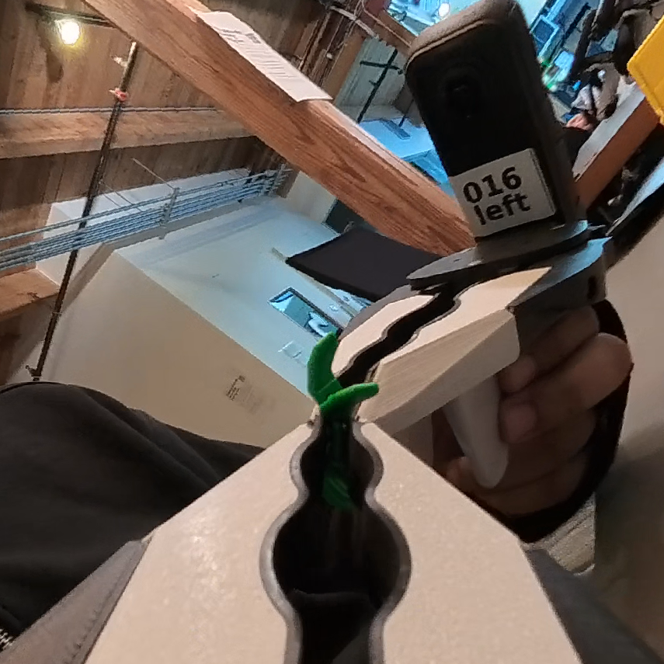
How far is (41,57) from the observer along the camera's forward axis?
13.189 ft

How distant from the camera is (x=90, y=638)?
7.2 cm

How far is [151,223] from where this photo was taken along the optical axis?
4.98 m

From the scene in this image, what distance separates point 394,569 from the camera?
0.293 feet

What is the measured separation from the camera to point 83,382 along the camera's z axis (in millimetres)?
4969

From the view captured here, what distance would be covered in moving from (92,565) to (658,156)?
79.0 cm

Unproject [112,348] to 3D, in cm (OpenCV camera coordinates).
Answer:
(-169.0, 17.5, 490.7)

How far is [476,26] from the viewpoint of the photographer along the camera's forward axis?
247 millimetres

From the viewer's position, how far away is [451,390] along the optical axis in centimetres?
17.4

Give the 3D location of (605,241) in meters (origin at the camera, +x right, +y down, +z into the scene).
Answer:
(0.096, -0.029, 0.233)

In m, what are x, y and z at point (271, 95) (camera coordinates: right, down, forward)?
(-0.186, -0.678, 2.135)

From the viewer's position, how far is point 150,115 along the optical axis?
16.749ft

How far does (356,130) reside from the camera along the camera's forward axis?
86.65 inches
